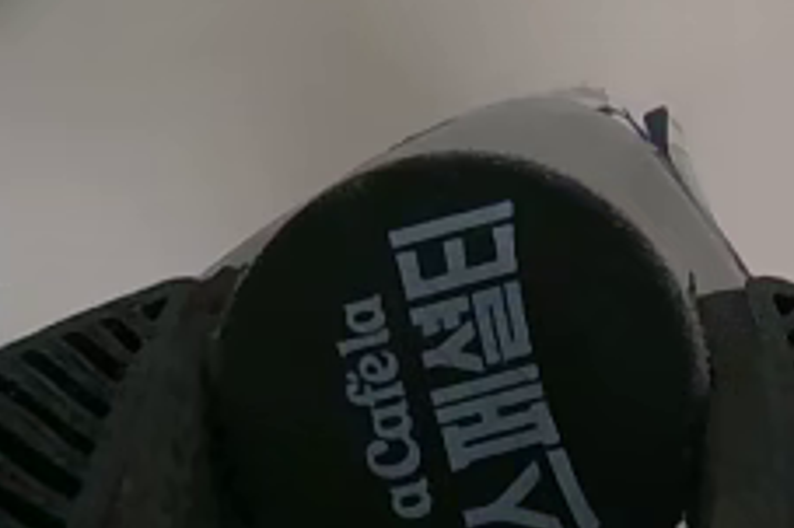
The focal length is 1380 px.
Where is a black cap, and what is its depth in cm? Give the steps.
Position in the image: (456, 375)
Edge pixels: (215, 402), (701, 402)
Span in the image = 701 - 215 = 486 px
True span ≈ 3.6 cm
Distance from the camera = focal length · true span / span in the image = 1380 · 3.6 / 486 = 10.2 cm
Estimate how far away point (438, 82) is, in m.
0.307
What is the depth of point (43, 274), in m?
0.298
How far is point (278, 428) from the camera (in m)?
0.103
